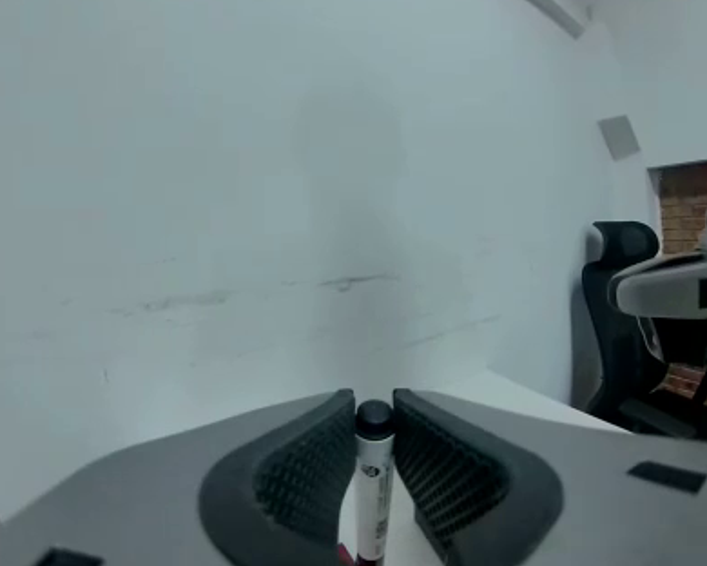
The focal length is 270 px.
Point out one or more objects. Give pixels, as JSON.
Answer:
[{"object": "pen", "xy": [370, 497]}]

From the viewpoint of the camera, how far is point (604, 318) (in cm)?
72.2

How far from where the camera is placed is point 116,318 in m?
0.366

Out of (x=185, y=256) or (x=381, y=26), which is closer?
(x=185, y=256)

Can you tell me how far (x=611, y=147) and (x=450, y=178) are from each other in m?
1.109

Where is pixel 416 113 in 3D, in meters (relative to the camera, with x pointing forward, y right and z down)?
(0.509, 0.131, -0.361)

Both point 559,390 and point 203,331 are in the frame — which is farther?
point 559,390

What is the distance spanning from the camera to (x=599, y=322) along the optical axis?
2.358ft

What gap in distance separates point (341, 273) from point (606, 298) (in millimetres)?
918

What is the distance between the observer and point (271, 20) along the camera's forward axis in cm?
37.4

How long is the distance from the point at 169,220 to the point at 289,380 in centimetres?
33.6

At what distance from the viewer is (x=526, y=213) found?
671mm

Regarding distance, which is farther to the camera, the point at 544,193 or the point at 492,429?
the point at 544,193

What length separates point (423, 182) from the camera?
53.5cm

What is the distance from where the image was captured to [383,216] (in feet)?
1.677

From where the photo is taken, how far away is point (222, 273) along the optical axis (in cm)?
42.1

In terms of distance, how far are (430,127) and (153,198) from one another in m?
0.550

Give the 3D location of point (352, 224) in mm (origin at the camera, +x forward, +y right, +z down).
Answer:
(490, -2, -108)
